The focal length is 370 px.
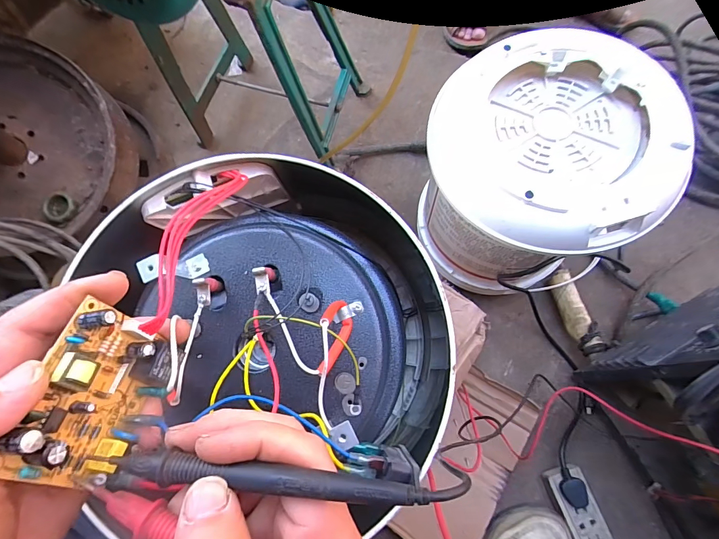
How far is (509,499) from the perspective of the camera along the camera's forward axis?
0.56 meters

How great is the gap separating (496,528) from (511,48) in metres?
0.63

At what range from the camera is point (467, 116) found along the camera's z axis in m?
0.42

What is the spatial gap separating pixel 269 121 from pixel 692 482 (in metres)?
0.94

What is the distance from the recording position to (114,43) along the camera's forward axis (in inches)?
31.62

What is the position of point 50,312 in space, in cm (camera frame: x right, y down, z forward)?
(-13.9, 1.9, 16.4)

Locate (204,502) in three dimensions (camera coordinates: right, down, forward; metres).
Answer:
(-0.057, 0.086, 0.135)

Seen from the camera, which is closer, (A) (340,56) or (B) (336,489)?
(B) (336,489)

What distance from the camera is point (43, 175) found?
579 mm

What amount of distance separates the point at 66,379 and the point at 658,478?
2.441 feet

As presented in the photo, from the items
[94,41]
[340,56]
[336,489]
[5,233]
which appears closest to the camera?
[336,489]

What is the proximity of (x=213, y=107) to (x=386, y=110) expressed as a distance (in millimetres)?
361

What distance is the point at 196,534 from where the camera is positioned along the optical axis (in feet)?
0.42

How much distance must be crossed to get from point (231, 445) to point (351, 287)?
149 mm

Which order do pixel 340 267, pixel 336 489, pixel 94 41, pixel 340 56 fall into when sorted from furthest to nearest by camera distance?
pixel 94 41 > pixel 340 56 > pixel 340 267 > pixel 336 489

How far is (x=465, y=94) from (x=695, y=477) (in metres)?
0.62

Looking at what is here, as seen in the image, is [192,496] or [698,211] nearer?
[192,496]

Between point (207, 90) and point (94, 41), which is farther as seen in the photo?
point (94, 41)

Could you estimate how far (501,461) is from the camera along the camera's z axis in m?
0.54

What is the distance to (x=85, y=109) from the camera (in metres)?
0.58

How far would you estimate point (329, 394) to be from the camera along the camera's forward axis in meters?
0.26

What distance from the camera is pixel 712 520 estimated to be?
51.7 cm

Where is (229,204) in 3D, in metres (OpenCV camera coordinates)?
(-0.109, -0.055, 0.309)
